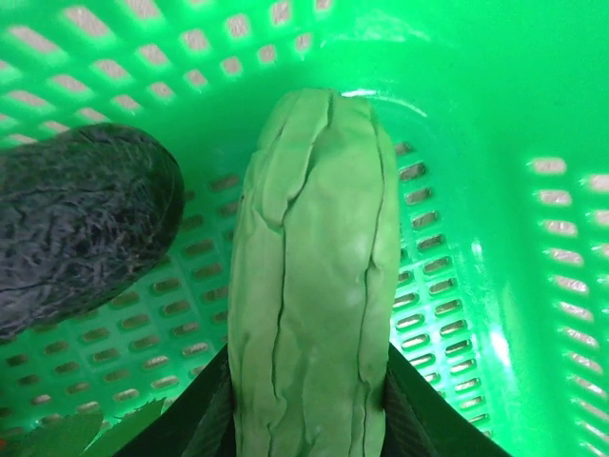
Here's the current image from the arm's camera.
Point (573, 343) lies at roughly 9.1 cm from the camera.
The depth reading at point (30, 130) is 6.6 cm.
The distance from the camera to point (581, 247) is 7.9 cm.
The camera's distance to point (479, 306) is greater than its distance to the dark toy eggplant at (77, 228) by 4.2 cm.
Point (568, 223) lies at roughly 8.0 cm from the camera.
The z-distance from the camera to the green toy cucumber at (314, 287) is 6.7 cm.
